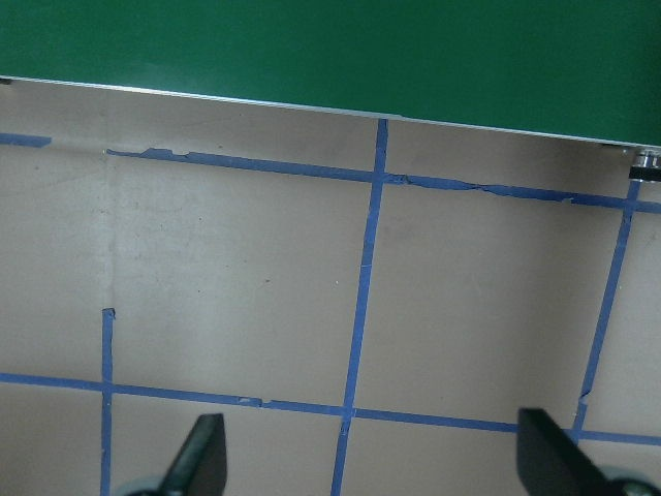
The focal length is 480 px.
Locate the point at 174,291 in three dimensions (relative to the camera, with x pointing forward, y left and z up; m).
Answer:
(0.469, 0.158, -0.044)

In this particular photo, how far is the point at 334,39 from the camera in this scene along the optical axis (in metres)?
0.36

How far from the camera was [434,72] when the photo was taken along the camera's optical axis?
36.0 centimetres

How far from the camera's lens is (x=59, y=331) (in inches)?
18.78

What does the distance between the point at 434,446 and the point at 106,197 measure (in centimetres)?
41.3

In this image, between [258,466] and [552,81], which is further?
[258,466]

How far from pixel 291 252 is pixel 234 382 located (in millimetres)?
149

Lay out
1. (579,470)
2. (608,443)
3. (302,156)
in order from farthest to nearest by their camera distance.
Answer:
1. (608,443)
2. (302,156)
3. (579,470)

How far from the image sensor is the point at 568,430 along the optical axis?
1.632 ft

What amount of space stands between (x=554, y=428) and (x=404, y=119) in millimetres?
279

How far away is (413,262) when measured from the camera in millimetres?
463

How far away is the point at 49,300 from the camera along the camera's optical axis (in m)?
0.47

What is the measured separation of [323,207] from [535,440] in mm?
339

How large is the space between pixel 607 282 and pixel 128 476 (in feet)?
1.75

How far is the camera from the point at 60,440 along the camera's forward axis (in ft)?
1.64

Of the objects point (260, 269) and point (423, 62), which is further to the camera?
point (260, 269)

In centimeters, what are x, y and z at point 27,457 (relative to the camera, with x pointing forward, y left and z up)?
(50.5, 32.7, -22.4)

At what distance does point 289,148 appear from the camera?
44.2 centimetres

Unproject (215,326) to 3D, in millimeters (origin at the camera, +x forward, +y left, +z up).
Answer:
(475, 119, -78)

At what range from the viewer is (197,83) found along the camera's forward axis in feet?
1.18

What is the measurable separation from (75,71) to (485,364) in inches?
17.58

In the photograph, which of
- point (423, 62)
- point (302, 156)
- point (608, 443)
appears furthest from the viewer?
point (608, 443)

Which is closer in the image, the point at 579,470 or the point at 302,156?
the point at 579,470
